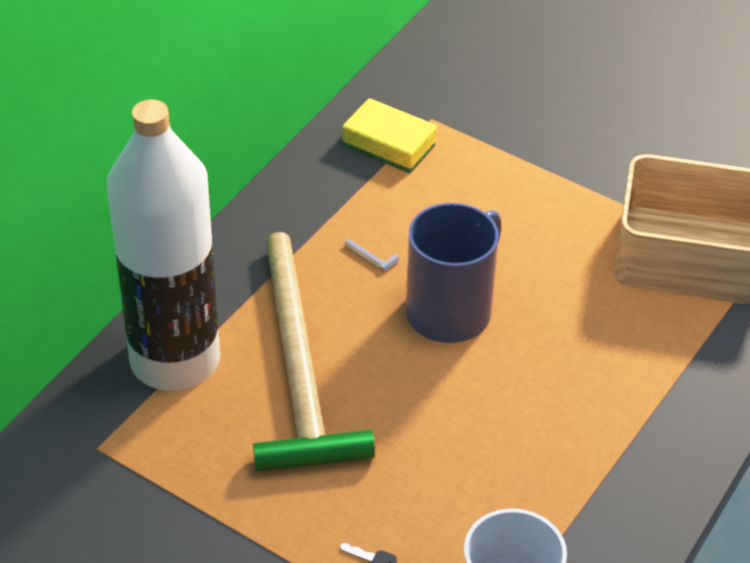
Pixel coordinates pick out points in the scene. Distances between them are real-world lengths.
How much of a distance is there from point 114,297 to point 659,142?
0.69 meters

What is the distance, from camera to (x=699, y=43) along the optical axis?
80.47 inches

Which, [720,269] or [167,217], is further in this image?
[720,269]

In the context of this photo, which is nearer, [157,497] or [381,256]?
[157,497]

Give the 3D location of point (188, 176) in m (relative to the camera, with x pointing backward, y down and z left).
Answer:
(-1.493, -0.091, 0.161)

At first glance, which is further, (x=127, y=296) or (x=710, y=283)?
(x=710, y=283)

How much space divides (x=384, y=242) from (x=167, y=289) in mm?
318

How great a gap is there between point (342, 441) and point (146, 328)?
0.21 m

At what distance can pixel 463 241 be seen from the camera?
5.626ft

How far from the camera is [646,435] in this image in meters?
1.62

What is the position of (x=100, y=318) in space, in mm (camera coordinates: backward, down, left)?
(-2101, 45, 334)

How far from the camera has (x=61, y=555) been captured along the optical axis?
1.52 m

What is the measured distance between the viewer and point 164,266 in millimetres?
1532

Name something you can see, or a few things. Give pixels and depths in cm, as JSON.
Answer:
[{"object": "hex key", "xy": [371, 257], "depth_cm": 177.2}, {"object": "mug", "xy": [452, 287], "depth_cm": 164.5}]

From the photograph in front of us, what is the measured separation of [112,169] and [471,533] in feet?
1.45

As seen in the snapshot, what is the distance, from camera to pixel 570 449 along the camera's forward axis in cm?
161.0

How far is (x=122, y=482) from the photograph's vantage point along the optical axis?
1576 mm

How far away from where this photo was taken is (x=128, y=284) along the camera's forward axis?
156.5 cm
